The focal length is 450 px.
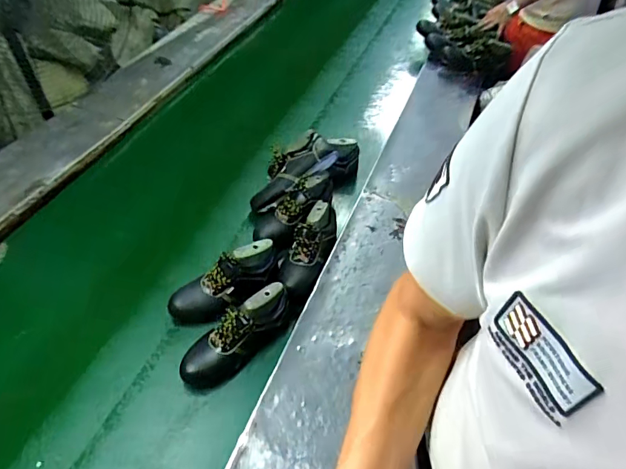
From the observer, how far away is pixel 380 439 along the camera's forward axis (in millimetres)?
419

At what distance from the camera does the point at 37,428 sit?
0.830m

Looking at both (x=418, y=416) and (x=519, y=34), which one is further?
(x=519, y=34)

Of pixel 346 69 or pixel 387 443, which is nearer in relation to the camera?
pixel 387 443

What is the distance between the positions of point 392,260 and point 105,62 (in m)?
2.157

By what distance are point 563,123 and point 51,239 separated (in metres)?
1.173

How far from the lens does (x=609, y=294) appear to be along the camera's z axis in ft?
0.667

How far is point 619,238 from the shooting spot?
20.1 centimetres

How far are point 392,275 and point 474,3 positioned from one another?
133.0 cm

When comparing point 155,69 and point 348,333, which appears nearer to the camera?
point 348,333

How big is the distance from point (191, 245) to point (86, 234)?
0.836ft

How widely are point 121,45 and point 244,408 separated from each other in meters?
2.258

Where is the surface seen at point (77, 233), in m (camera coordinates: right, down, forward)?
(-0.586, -0.002, 1.115)

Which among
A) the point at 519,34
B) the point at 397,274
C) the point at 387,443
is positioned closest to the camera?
the point at 387,443

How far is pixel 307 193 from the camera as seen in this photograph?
1.114 metres

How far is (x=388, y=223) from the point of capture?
1165mm

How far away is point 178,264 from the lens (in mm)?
1220

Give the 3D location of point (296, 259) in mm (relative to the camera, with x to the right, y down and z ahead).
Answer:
(-38, 59, 1050)

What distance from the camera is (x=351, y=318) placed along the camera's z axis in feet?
3.214

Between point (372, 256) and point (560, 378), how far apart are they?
0.849 m

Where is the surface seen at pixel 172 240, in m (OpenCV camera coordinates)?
(-0.372, 0.017, 1.183)

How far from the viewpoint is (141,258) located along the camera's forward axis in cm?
119.1

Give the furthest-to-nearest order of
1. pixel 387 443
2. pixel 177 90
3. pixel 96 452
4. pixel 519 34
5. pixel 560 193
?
pixel 519 34, pixel 177 90, pixel 96 452, pixel 387 443, pixel 560 193
